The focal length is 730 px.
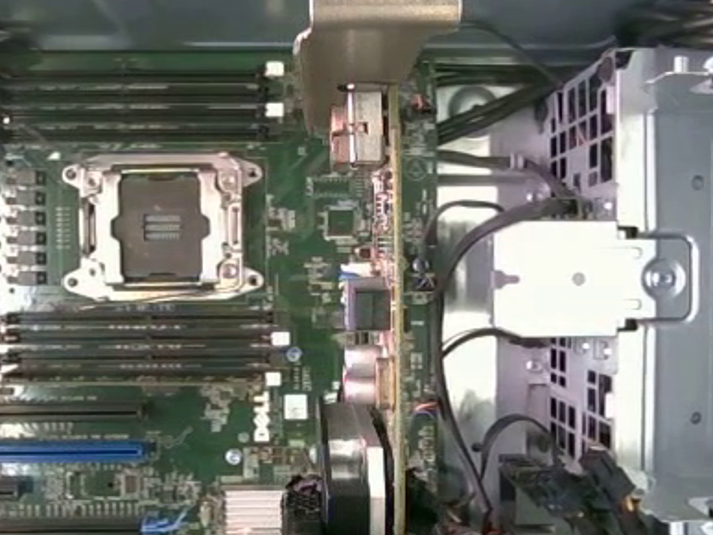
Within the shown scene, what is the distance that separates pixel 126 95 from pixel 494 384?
25.0 cm

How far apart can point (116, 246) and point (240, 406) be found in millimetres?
105

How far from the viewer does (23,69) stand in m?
0.368

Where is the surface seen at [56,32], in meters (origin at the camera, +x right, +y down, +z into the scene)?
(-0.148, -0.116, 0.354)

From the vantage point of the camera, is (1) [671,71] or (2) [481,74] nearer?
(1) [671,71]

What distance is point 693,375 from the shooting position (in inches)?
12.30

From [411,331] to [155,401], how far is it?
0.457ft

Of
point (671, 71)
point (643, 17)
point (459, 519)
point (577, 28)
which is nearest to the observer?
point (671, 71)

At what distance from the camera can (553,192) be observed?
0.390 metres

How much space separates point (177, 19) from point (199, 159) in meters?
0.071

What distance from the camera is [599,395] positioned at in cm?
33.0

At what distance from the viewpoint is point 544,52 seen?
1.257 feet

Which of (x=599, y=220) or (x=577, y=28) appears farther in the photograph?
(x=577, y=28)

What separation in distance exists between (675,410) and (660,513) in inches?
2.54

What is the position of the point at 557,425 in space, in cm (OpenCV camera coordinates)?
(10.5, 8.3, 38.3)

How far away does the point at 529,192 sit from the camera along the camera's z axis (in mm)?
402

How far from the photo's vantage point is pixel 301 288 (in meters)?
0.381

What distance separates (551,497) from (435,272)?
0.135 meters

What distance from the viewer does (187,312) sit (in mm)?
373

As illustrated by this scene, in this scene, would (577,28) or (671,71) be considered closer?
(671,71)

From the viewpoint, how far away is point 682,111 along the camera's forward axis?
1.009 feet

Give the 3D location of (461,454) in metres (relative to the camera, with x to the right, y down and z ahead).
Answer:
(0.053, 0.096, 0.370)

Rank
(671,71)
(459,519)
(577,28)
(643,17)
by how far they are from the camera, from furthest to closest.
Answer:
(459,519), (577,28), (643,17), (671,71)
